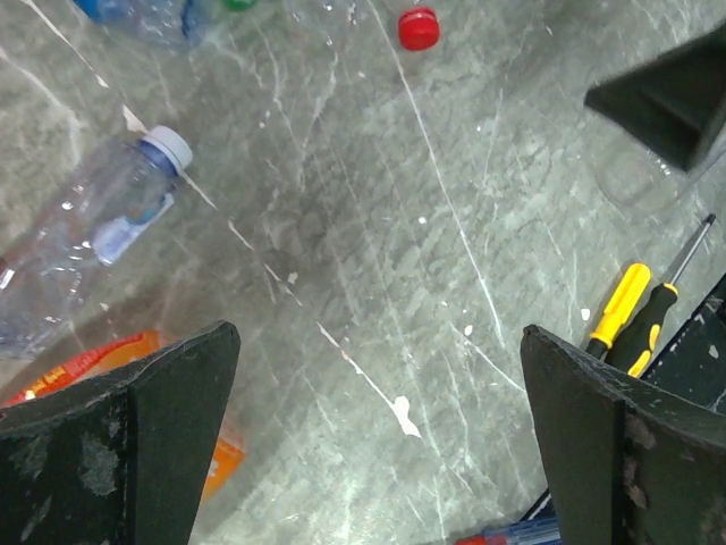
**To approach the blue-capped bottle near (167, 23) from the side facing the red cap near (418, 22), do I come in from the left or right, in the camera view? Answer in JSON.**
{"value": "right"}

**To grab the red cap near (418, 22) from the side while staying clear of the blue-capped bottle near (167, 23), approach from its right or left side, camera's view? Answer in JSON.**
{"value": "right"}

